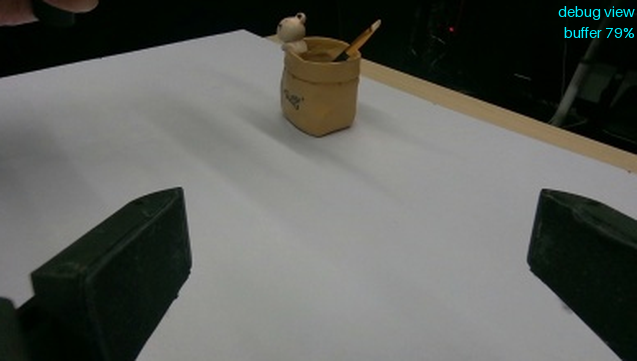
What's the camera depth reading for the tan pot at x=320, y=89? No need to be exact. 32 cm.
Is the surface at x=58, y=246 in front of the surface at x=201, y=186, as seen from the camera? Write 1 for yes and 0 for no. 1
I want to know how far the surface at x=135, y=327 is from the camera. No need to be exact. 7 cm.
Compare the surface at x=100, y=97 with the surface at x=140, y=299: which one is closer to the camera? The surface at x=140, y=299.
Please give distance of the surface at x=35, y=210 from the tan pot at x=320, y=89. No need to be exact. 24 cm.
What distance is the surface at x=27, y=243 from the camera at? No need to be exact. 24 cm.
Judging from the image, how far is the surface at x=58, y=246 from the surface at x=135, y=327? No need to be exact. 22 cm.
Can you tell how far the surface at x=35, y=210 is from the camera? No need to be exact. 27 cm.
